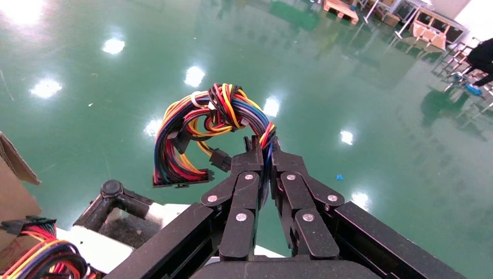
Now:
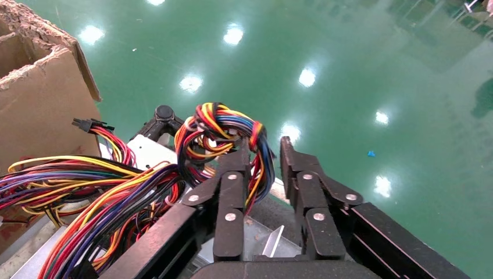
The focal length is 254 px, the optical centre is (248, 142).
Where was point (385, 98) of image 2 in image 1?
[343, 120]
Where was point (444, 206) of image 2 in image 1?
[415, 217]
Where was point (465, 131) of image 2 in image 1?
[419, 141]
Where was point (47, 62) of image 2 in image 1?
out of view
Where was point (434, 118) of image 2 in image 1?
[390, 133]
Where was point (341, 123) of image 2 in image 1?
[307, 151]
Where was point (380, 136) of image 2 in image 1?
[345, 158]
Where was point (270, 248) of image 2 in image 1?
out of view
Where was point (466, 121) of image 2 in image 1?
[418, 132]
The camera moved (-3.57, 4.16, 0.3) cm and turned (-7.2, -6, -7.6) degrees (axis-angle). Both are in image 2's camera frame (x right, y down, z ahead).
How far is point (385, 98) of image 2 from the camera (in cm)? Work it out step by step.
Same point in image 1: (343, 120)
Lens distortion: small
With the camera's turn undone = (343, 120) rotated by (7.2, 6, 7.6) degrees = (381, 101)
Disparity in x = 381 - 385 = -4 px, too small to triangulate
Depth ~ 241.5 cm
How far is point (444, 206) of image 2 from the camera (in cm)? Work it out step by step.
Same point in image 1: (415, 217)
Lens distortion: small
With the camera's turn undone = (415, 217) rotated by (7.2, 6, 7.6) degrees = (439, 212)
Disparity in y = 212 - 206 = 6 px, too small to triangulate
Depth ~ 187.3 cm
